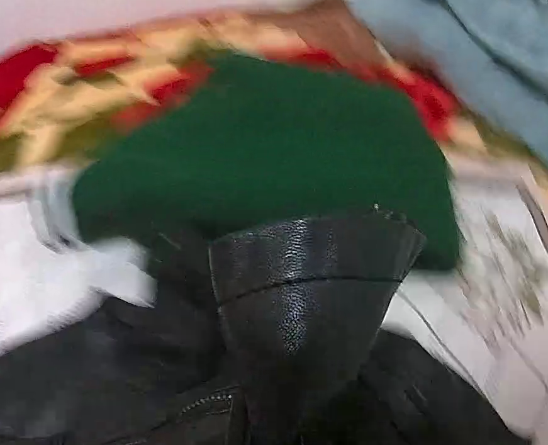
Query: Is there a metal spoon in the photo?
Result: No, there is no metal spoon in the photo.
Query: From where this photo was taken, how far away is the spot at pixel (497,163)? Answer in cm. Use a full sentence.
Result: From the lens, the spot at pixel (497,163) is about 43.6 centimeters away.
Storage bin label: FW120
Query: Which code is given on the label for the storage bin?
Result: FW120
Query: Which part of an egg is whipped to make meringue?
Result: The egg white
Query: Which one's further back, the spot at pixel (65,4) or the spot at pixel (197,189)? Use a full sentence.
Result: In this photo, of the spot at pixel (65,4) and the spot at pixel (197,189), the more distant one is the spot at pixel (65,4).
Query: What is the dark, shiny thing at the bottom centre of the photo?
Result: It is part of a black, leather-like garment with stitched seams.
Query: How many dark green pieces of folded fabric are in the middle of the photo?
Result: There is one dark green piece of folded fabric.
